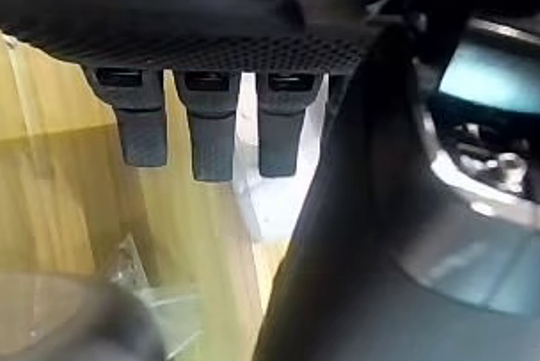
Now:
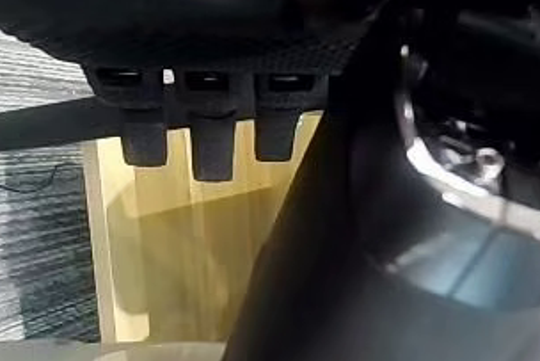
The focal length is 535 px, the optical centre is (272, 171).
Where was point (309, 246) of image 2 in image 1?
on the gripper
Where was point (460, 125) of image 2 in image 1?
on the gripper
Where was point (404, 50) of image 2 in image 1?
on the gripper
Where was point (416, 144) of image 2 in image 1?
moved
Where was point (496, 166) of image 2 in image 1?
on the gripper
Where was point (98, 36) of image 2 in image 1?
on the gripper
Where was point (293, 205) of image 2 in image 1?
on the gripper
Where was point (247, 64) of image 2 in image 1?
on the gripper
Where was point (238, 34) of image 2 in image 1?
on the gripper
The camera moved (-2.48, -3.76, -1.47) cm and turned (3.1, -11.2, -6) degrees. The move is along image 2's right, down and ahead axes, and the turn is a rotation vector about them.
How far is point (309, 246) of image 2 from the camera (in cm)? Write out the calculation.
In image 1: it moves with the camera, so can't triangulate
Depth ≈ 6.2 cm
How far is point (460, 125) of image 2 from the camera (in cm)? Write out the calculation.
In image 1: it moves with the camera, so can't triangulate
Depth ≈ 5.8 cm
